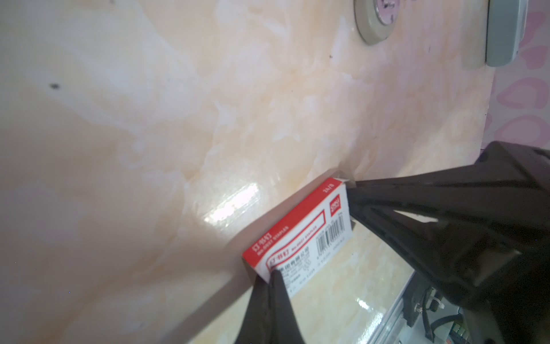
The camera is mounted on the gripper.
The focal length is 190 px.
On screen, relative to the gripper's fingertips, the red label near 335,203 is higher.
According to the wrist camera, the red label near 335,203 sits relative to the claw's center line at 2.2 cm up.
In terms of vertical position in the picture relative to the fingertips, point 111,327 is further down.
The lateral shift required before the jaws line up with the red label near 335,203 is 4.0 cm right.
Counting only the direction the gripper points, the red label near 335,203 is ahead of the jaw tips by 3.0 cm.
